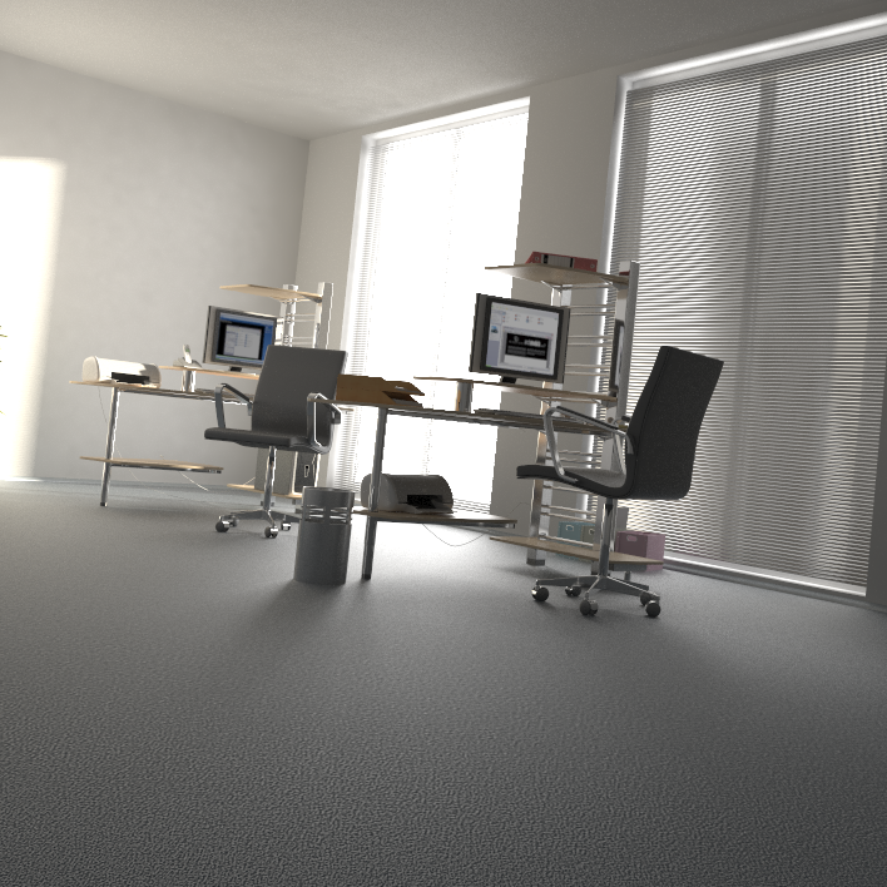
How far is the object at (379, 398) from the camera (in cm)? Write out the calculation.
Edge pixels: (335, 397), (415, 399)
Real size ≈ 34.6 cm
Size in pixels = sqrt((415 - 335)^2 + (399 - 397)^2) = 80 px
Focal length ≈ 1110 px
Depth = focal length * real size / size in pixels = 1110 * 34.6 / 80 = 480.1 cm
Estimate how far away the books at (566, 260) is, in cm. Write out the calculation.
Edge pixels: (528, 256), (597, 266)
Real size ≈ 34.2 cm
Size in pixels = sqrt((597 - 528)^2 + (266 - 256)^2) = 70 px
Depth = focal length * real size / size in pixels = 1110 * 34.2 / 70 = 542.3 cm
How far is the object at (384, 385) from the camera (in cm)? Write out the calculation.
Edge pixels: (336, 392), (423, 392)
Real size ≈ 37.7 cm
Size in pixels = 423 - 336 = 87 px
Depth = focal length * real size / size in pixels = 1110 * 37.7 / 87 = 481.0 cm
